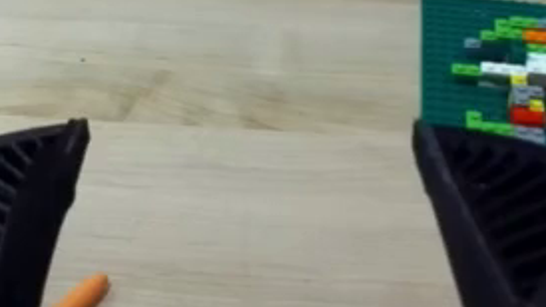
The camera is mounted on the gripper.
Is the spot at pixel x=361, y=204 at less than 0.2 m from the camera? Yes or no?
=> no
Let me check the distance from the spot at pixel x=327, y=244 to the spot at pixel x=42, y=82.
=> 19.5 cm
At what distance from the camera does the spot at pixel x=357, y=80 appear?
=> 43.5 cm
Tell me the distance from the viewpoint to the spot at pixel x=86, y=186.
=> 37.1 cm
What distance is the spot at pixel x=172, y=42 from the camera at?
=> 45.3 cm
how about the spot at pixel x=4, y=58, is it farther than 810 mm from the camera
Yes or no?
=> no
